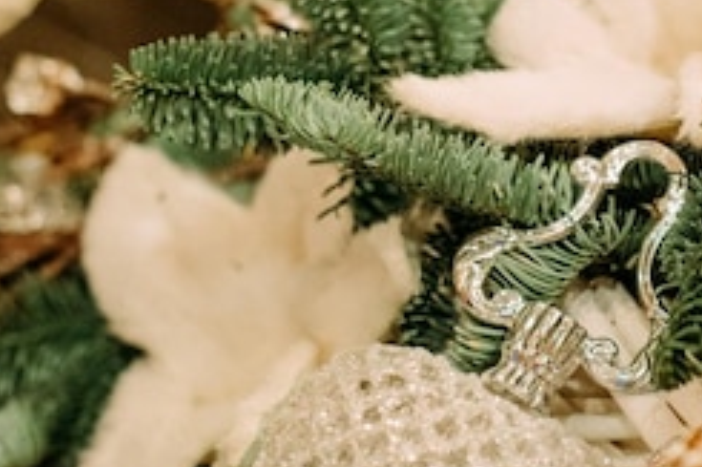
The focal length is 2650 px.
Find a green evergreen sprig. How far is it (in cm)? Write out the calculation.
Position in the image: (414, 153)
Edge pixels: (242, 93), (568, 204)
Size in the image = √((568 − 242)² + (204 − 93)²) = 344 px
Real size ≈ 8.2 cm
Depth = focal length × real size ÷ size in the image = 2650 × 8.2 ÷ 344 = 63.2 cm
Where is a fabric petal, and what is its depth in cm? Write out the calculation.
Position in the image: (545, 101)
Edge pixels: (391, 93), (674, 101)
Size in the image = √((674 − 391)² + (101 − 93)²) = 283 px
Real size ≈ 6.9 cm
Depth = focal length × real size ÷ size in the image = 2650 × 6.9 ÷ 283 = 64.6 cm
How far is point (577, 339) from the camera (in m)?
0.623
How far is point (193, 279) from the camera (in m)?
0.743
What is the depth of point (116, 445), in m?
0.737
